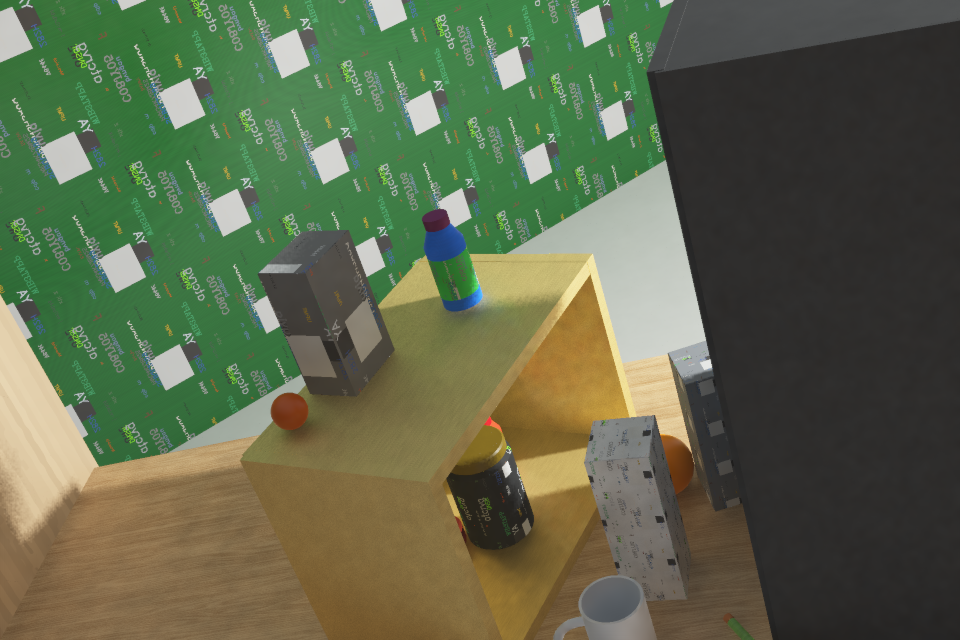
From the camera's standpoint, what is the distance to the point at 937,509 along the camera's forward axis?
40.57 inches

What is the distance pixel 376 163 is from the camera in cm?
343.7

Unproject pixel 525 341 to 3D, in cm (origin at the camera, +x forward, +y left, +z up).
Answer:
(126.2, -4.9, -2.3)

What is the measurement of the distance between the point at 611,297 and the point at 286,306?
2226 mm

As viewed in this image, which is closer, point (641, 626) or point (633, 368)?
point (641, 626)

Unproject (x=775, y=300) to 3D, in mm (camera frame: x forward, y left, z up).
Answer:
(955, -242, 16)

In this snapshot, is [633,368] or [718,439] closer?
[718,439]

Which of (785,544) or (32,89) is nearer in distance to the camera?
(785,544)

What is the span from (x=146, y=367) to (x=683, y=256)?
1575 mm

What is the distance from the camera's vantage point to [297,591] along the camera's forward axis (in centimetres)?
146.5

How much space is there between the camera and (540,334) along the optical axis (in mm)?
1281

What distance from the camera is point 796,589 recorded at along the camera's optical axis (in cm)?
112.9

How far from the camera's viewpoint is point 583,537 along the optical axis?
1384mm

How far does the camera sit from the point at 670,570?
1.251 meters

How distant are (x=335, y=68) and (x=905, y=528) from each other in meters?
2.526

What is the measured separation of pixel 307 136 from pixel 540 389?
1.947 meters

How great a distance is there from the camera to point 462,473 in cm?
133.9

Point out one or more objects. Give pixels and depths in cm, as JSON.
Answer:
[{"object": "jar", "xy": [491, 492], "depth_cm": 134.8}, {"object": "ball", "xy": [289, 411], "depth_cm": 122.0}]
